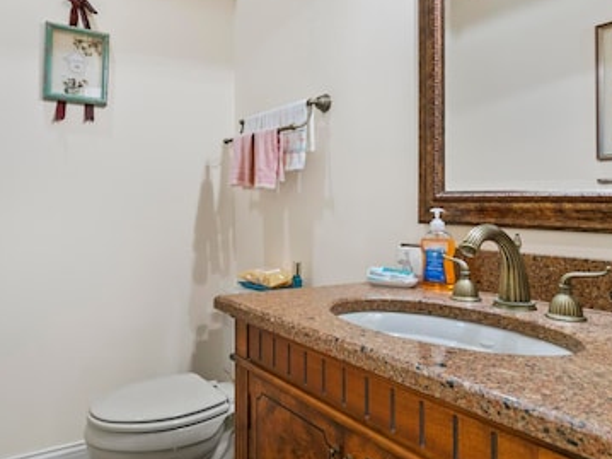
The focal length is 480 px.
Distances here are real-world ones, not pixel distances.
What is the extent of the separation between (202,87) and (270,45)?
39 cm

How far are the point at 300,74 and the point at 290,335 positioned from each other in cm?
124

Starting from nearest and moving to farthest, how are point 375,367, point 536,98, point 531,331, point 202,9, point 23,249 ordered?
1. point 375,367
2. point 531,331
3. point 536,98
4. point 23,249
5. point 202,9

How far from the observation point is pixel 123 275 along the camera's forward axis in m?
1.99

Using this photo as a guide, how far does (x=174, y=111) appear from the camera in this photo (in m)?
2.10

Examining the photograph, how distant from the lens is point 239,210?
2262 mm

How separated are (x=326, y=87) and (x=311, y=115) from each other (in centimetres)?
11

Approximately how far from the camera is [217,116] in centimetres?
224

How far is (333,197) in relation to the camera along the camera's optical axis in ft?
5.81

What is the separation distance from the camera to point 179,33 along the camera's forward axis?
2.10m

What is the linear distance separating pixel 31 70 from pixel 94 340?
1135 millimetres

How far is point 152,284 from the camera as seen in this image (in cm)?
208

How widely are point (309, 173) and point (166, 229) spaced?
72cm

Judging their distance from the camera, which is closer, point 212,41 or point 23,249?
point 23,249

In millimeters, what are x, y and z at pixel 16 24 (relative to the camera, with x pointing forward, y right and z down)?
(1671, -1138, -804)

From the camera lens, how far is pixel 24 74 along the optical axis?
170 cm

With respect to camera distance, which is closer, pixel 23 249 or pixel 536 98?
pixel 536 98

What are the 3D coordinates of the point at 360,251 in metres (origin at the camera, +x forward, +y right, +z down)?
(1.68, 0.17, 0.07)

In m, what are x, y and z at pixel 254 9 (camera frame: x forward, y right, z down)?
(2.14, -0.25, -1.02)

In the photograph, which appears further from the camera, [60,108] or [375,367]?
[60,108]

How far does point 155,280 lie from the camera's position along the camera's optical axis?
2086mm

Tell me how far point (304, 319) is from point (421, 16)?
3.24ft

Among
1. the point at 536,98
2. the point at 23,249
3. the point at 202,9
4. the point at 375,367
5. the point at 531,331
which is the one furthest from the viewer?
the point at 202,9
